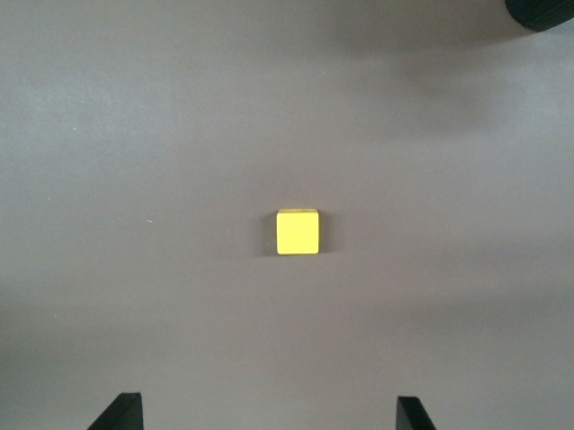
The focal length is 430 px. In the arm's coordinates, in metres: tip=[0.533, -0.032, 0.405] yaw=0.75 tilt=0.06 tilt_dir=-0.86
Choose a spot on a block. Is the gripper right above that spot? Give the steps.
Block: at (297, 231)
Where the gripper would land: (290, 247)
Gap right in the image ≈ 0.009 m
Gap up in the image ≈ 0.019 m
Image right, in the arm's axes = (cos(yaw), sin(yaw)) = (cos(0.75), sin(0.75)) = (0.732, 0.682)
Image up, in the arm's axes = (-sin(yaw), cos(yaw)) = (-0.682, 0.732)
Move = gap right × image right + gap up × image up = 0.009 × (0.732, 0.682) + 0.019 × (-0.682, 0.732) = (-0.006, 0.020) m
Target = tip + move = (0.533, -0.032) + (-0.006, 0.020) = (0.527, -0.012) m
Distance to move = √((-0.006)² + 0.020²) = 0.021 m
Lined up (within 0.02 m)? 0.021 ≥ 0.02, so no
